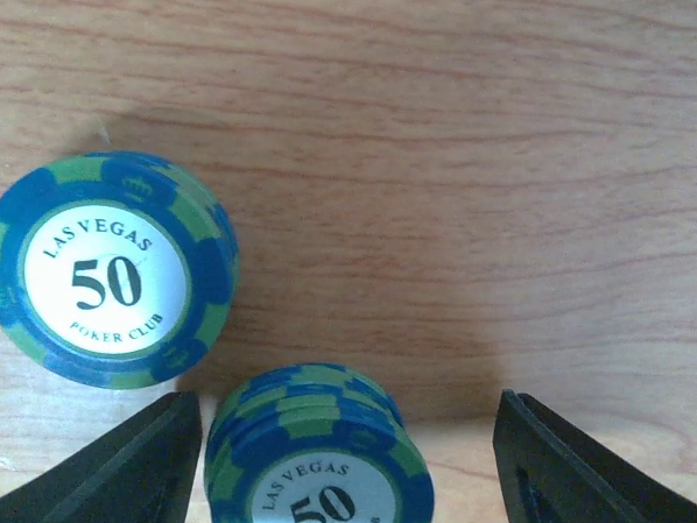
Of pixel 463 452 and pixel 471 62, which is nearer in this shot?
pixel 471 62

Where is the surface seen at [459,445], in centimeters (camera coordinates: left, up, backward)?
(-2.5, -4.2, -10.3)

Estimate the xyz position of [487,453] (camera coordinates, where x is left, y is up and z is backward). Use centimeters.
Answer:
(-3.2, -4.4, -10.5)

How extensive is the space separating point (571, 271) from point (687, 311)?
0.028 meters

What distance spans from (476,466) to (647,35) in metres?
0.094

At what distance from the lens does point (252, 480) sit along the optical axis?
0.078m

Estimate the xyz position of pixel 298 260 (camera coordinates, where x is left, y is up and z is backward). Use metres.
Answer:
(0.010, 0.000, -0.088)

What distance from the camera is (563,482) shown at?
0.067 meters

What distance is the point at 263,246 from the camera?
87 mm

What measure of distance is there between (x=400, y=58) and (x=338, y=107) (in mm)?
13

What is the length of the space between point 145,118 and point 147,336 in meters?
0.038

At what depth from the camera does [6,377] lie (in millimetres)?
92

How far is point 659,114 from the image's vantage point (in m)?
0.084

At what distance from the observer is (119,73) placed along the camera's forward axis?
0.076 meters

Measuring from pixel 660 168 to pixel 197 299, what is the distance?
0.089m

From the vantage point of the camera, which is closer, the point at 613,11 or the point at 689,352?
the point at 613,11

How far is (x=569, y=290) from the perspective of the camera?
9.3 centimetres

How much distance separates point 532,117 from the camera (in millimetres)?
83

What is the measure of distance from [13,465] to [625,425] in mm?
137

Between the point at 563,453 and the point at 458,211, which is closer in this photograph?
the point at 563,453

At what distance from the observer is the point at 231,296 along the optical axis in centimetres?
7.7
